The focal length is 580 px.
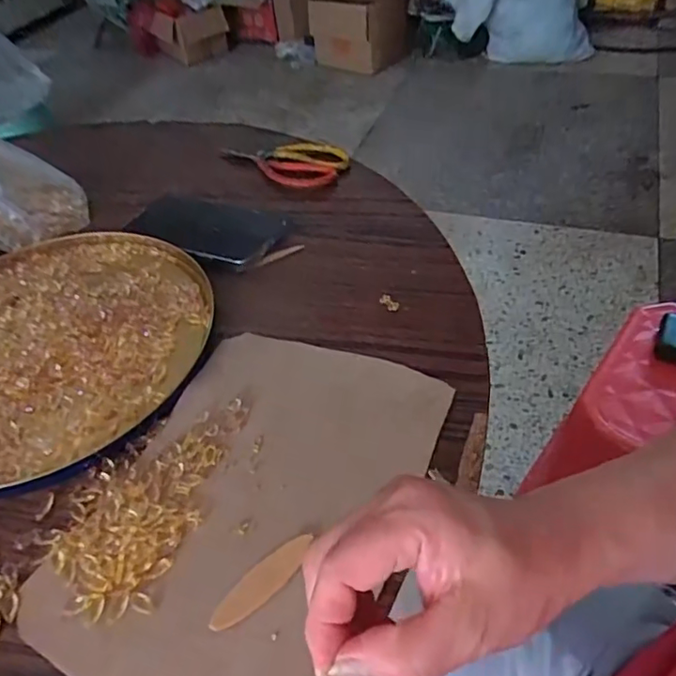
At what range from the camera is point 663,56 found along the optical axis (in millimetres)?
1732

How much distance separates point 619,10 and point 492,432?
1.312 metres

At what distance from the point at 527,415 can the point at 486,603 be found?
106.7 cm

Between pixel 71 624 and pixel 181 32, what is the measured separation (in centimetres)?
197.3

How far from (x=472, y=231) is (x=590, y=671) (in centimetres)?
136.6

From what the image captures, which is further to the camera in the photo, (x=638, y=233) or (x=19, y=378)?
(x=638, y=233)

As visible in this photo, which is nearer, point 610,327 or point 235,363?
point 235,363

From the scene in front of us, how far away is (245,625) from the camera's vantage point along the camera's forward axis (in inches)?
12.36

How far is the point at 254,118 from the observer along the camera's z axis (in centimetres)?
189.8

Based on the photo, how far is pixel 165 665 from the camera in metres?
0.305

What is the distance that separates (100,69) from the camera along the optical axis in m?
1.797

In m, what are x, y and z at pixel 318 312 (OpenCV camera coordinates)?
(-0.016, -0.022, 0.486)

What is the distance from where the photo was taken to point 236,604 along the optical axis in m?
0.321

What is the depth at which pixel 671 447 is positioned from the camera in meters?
0.316

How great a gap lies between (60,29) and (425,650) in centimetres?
202.5

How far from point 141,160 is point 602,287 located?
120.9 centimetres

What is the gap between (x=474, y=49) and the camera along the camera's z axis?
67.63 inches

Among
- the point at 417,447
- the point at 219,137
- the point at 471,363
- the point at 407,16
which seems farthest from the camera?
the point at 407,16

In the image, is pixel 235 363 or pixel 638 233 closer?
pixel 235 363

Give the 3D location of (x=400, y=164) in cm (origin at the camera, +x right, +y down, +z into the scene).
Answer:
(22.5, -62.4, 207.4)

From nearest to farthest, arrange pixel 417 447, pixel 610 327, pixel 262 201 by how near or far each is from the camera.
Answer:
pixel 417 447 → pixel 262 201 → pixel 610 327

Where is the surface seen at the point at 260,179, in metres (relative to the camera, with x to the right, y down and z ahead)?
(-0.083, -0.170, 0.617)

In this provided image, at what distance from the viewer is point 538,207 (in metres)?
1.644
